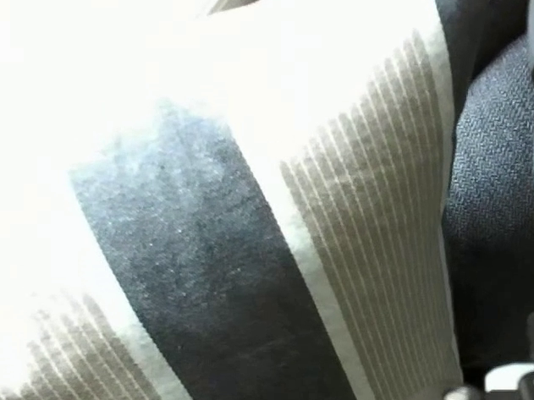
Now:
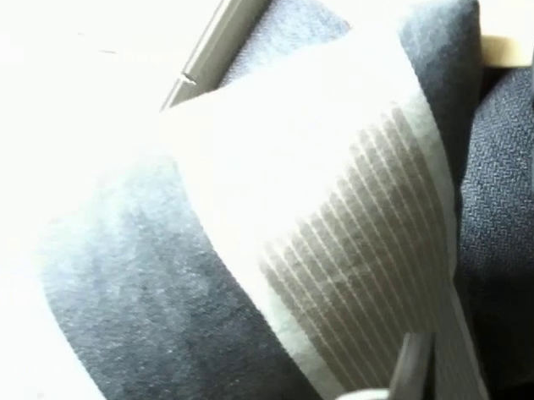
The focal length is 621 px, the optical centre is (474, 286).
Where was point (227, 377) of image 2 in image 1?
[230, 265]
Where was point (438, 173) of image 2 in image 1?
[443, 95]
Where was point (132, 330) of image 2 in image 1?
[146, 206]
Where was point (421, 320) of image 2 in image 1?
[412, 243]
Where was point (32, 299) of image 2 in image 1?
[51, 168]
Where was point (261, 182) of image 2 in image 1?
[283, 80]
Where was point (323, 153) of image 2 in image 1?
[343, 59]
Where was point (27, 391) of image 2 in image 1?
[35, 255]
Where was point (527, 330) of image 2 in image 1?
[499, 299]
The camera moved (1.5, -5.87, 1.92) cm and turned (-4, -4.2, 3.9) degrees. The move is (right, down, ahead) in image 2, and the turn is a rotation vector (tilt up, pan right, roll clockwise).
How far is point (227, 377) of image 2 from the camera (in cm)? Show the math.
Same point in image 1: (230, 265)
Lens distortion: small
With the camera's turn undone = (230, 265) rotated by (4, 4.2, -3.9) degrees = (278, 237)
Disparity in y = 237 − 377 = -140 px
Pixels from centre = 237 − 286 = -49 px
Depth = (focal length × move down − pixels from centre × move ahead) ÷ disparity = (621 × (-5.87) − (-49) × 1.92) ÷ (-140) = (-3645.27 − (-94.08)) ÷ (-140) = -3551.19 ÷ (-140) = 25.4 cm
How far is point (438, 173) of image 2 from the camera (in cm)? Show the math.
Same point in image 1: (443, 95)
Lens distortion: small
With the camera's turn undone = (443, 95) rotated by (4, 4.2, -3.9) degrees = (474, 48)
Disparity in y = 48 − 173 = -125 px
Pixels from centre = 48 − 286 = -238 px
Depth = (focal length × move down − pixels from centre × move ahead) ÷ disparity = (621 × (-5.87) − (-238) × 1.92) ÷ (-125) = (-3645.27 − (-456.96)) ÷ (-125) = -3188.31 ÷ (-125) = 25.5 cm
